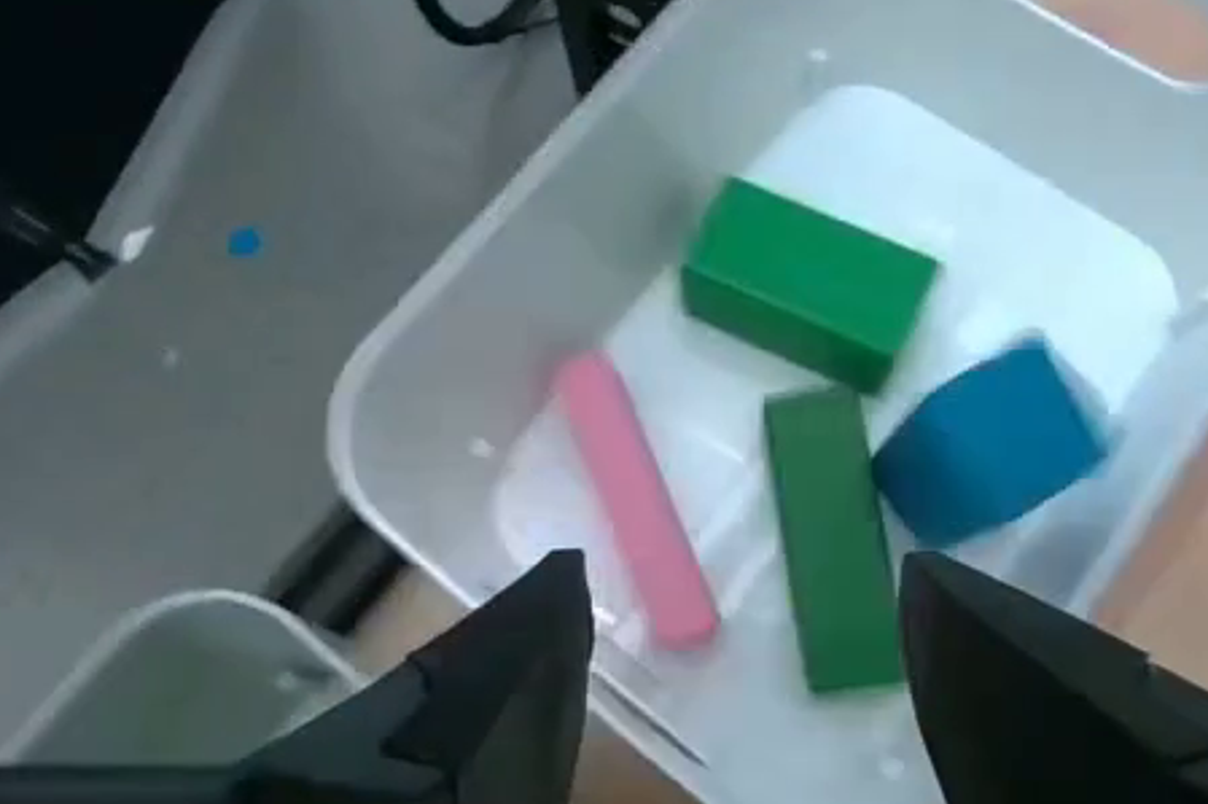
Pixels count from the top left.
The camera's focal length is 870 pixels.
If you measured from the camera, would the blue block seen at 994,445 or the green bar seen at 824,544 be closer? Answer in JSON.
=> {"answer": "blue block"}
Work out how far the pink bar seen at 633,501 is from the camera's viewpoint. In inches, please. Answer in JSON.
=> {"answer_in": 8.4}
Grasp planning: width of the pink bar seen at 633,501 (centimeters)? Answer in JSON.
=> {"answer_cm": 1.7}
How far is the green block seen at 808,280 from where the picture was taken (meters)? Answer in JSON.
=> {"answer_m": 0.214}
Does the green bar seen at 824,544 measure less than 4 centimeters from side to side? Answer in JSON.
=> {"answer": true}
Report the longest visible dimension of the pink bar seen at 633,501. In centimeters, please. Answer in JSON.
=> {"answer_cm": 7.8}
